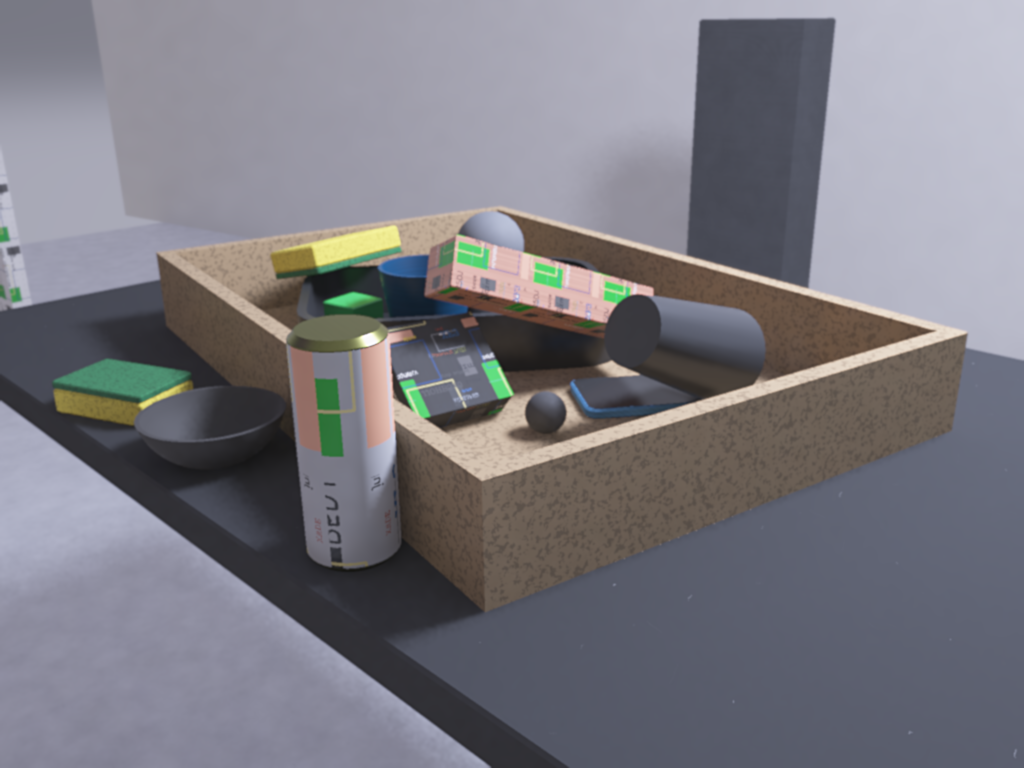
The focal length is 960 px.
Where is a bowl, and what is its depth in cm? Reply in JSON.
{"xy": [211, 422], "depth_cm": 69.7}
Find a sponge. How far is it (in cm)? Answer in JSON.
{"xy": [335, 253], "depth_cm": 90.0}
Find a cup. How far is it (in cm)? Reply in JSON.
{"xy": [686, 344], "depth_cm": 64.6}
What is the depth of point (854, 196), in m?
2.97
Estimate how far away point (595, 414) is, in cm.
71.2
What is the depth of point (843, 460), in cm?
62.9
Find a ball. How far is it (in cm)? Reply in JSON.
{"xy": [545, 412], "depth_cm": 67.3}
